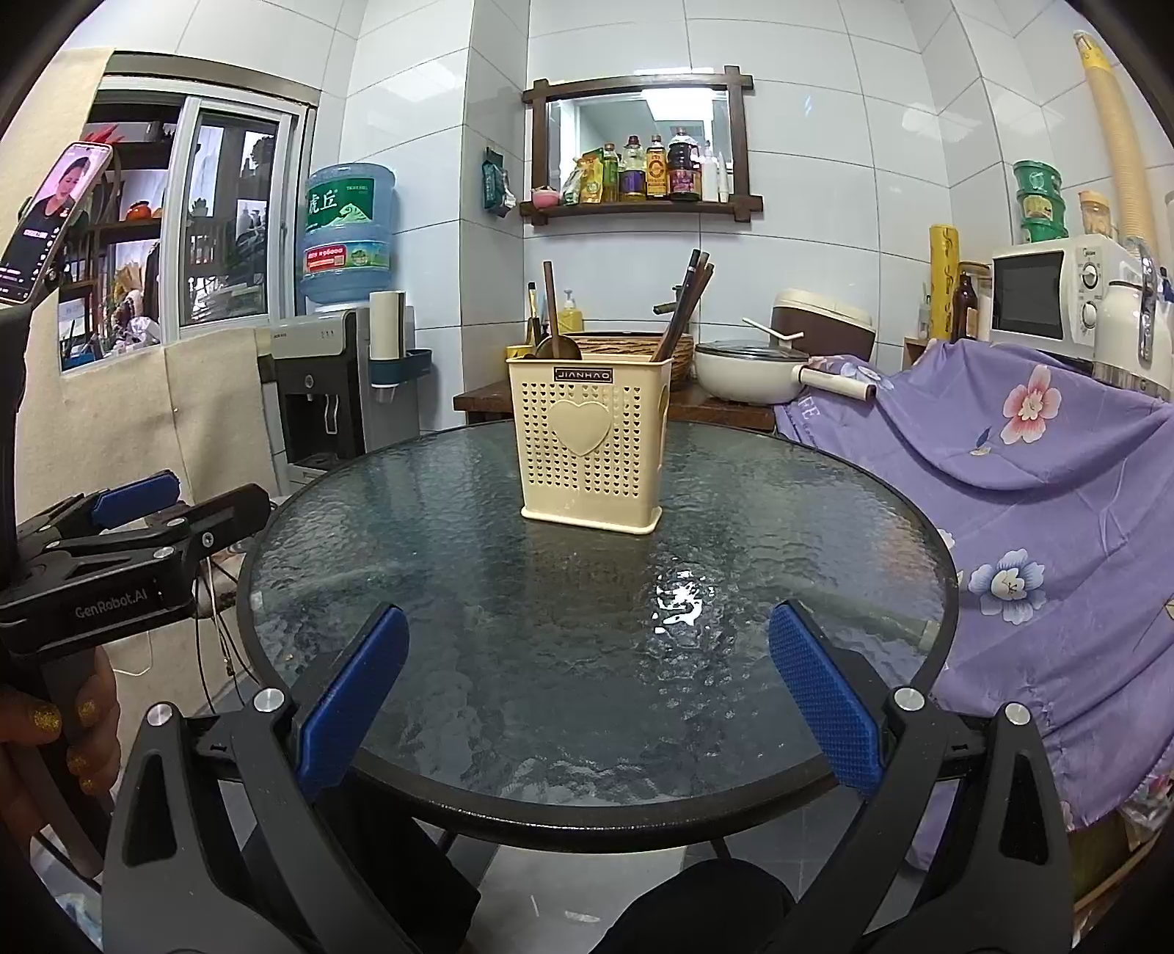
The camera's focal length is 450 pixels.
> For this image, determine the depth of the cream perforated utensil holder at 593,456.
15.8 inches
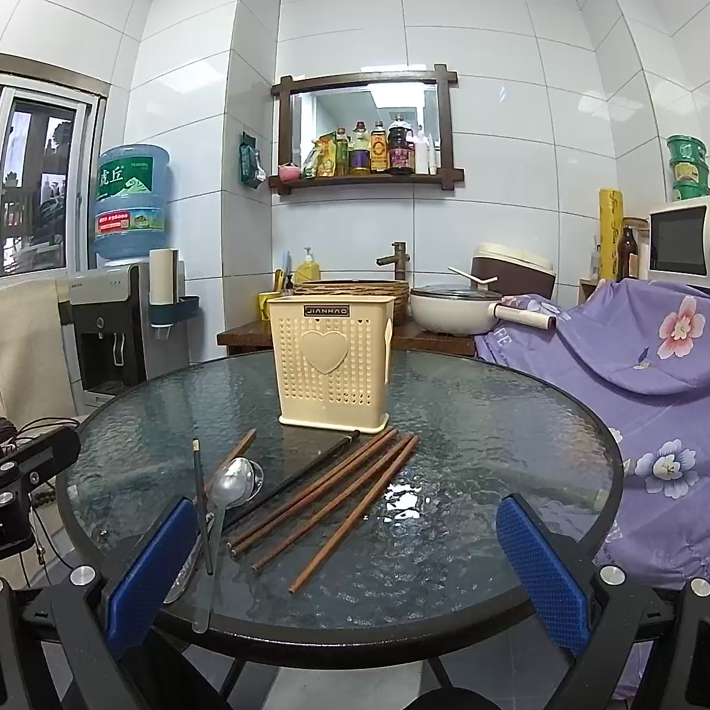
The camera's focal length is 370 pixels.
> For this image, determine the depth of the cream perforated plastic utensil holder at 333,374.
16.9 inches
